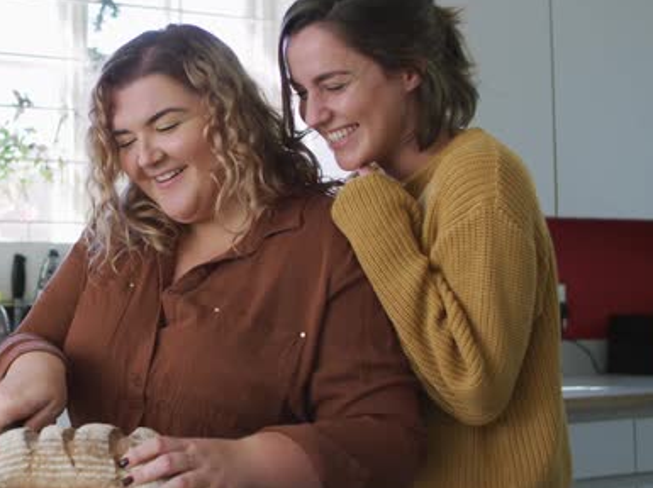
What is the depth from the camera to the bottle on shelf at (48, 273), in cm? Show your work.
Edges: (58, 249), (36, 296)
Physical span across the view ~ 14.6 cm
Span in pixels = sqrt((58 - 36)**2 + (296 - 249)**2) = 52 px
Focal length ~ 1120 px
Distance = focal length * physical span / span in pixels = 1120 * 14.6 / 52 = 314.5 cm
